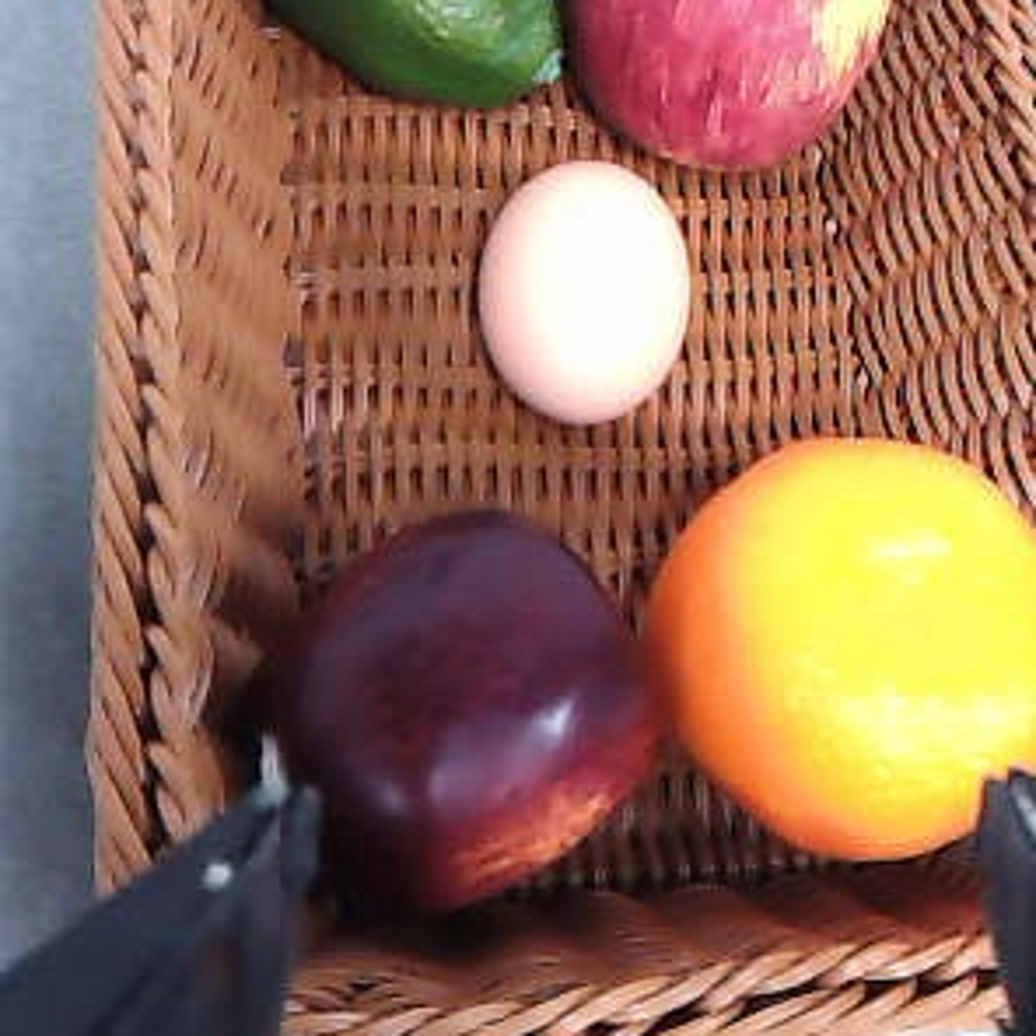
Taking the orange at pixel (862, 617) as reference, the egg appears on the left side in the photo.
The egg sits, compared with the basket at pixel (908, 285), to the left in the photo.
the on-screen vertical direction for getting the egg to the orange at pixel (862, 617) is down
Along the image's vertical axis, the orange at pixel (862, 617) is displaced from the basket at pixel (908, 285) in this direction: down.
